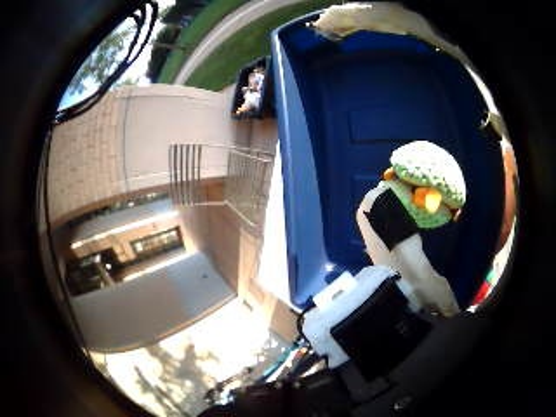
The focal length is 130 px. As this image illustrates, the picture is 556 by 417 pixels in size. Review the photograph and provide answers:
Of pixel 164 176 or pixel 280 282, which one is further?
pixel 164 176

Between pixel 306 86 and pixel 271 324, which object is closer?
pixel 306 86

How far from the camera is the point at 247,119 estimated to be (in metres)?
1.22

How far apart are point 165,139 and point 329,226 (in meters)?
1.22

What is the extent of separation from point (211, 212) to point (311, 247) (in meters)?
2.75

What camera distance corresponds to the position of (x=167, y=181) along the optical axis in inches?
34.21

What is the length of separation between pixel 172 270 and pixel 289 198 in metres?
4.29

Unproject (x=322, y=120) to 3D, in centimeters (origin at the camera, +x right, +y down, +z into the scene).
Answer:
(6.5, -12.3, 16.5)

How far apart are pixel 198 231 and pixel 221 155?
2928 millimetres

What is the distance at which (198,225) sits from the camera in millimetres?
3200

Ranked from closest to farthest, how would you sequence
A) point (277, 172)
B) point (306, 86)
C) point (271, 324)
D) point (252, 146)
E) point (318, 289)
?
point (306, 86)
point (318, 289)
point (277, 172)
point (252, 146)
point (271, 324)

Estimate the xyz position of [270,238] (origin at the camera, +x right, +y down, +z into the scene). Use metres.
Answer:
(-0.016, 0.078, 0.301)

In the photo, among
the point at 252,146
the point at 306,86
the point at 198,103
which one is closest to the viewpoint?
the point at 306,86

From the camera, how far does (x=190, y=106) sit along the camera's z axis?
0.78m

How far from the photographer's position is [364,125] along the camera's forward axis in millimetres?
138

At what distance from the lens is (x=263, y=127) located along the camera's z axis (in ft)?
4.01

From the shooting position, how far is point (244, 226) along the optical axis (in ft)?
6.01

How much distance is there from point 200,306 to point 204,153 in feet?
10.85

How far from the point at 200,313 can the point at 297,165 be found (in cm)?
368.7

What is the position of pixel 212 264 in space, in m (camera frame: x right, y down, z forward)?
(-1.848, 1.716, 3.365)

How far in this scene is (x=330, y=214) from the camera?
19.5 cm

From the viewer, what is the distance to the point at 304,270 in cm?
16.7

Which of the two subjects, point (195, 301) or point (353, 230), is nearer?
point (353, 230)
